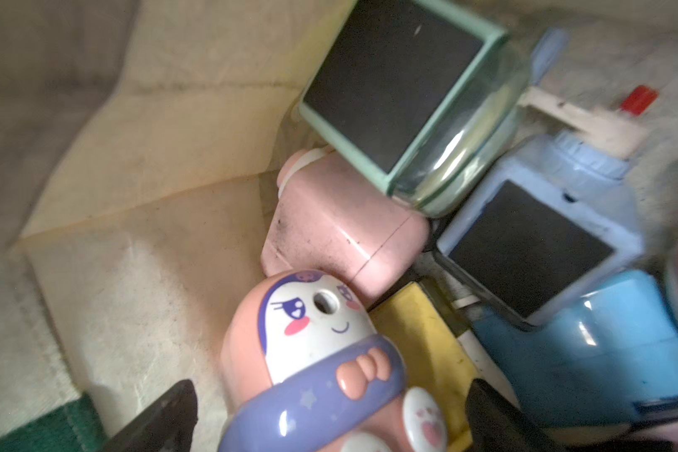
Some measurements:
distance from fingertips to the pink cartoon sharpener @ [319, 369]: 2cm.
